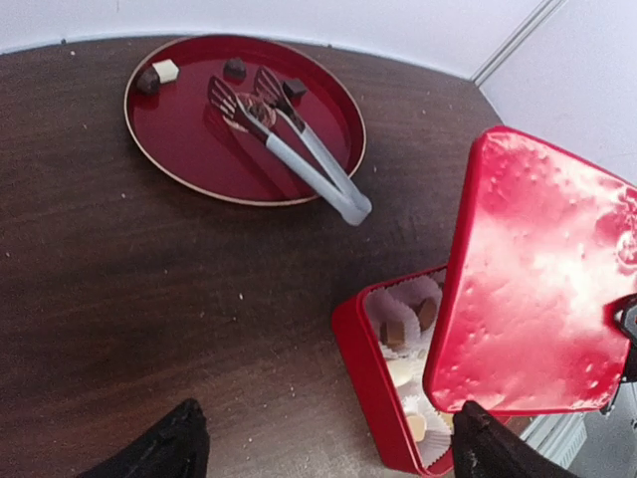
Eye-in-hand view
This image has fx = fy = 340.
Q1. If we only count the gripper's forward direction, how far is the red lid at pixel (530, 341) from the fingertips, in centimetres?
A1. 8.1 centimetres

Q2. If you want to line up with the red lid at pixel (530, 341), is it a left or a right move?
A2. Right

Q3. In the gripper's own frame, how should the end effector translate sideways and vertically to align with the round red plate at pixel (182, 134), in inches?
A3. Left 6.5 inches; up 2.5 inches

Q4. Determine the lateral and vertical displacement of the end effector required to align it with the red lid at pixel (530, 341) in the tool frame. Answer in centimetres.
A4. Right 12.9 centimetres; down 4.3 centimetres

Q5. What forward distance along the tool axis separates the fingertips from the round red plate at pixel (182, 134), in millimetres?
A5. 295 millimetres

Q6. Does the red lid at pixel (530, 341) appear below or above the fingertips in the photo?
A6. Above

